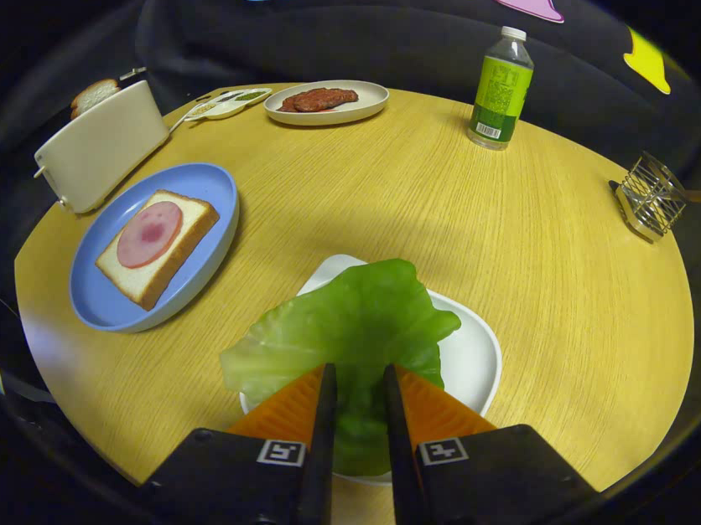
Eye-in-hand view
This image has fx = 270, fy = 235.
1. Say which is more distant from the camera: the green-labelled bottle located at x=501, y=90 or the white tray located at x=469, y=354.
the green-labelled bottle
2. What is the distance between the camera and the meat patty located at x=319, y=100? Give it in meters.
approx. 0.357 m
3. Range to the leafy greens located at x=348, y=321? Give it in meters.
approx. 0.156 m
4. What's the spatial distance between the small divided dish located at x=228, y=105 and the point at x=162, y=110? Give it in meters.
approx. 0.637 m
